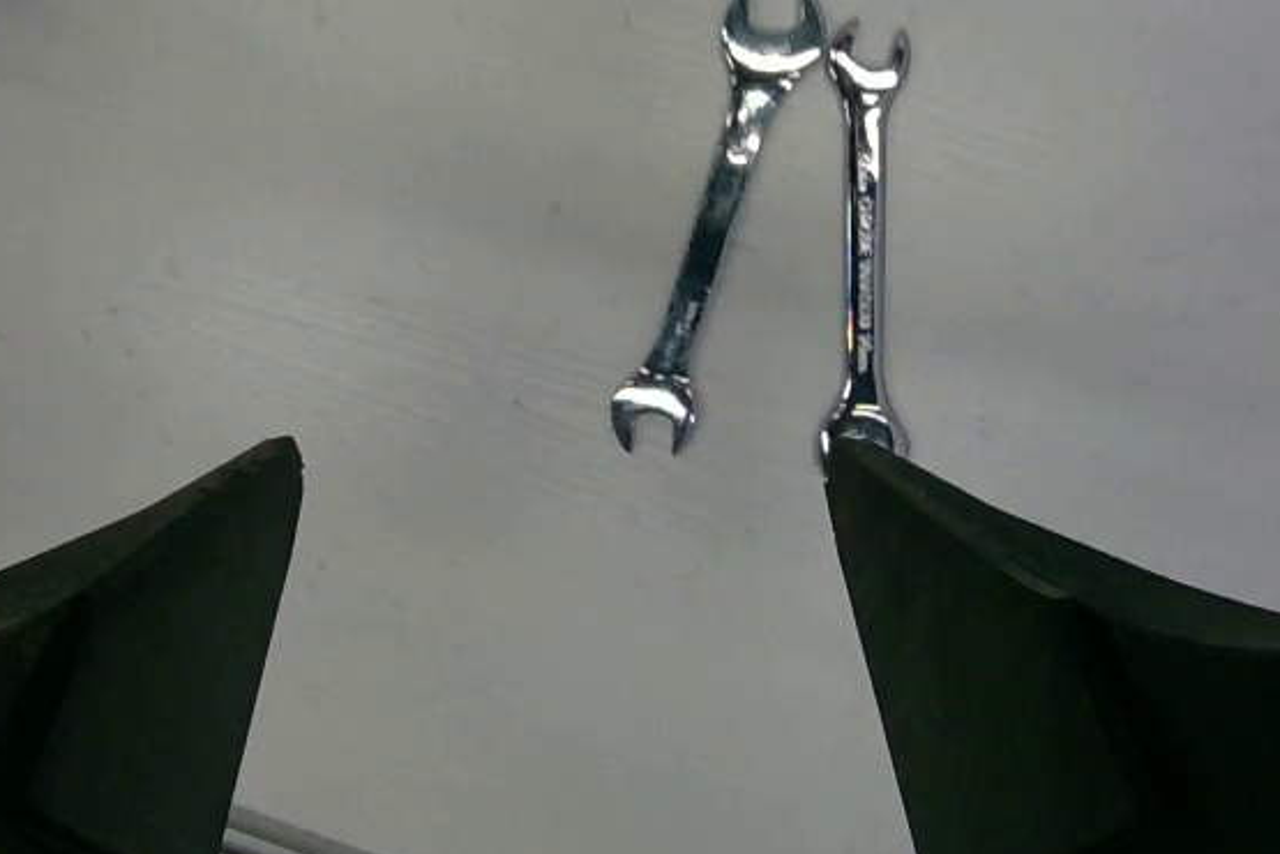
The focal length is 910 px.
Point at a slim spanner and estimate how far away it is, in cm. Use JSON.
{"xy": [769, 63], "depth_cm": 28.6}
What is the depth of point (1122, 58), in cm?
27.3
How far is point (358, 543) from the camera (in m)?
0.336
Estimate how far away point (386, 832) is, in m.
0.357
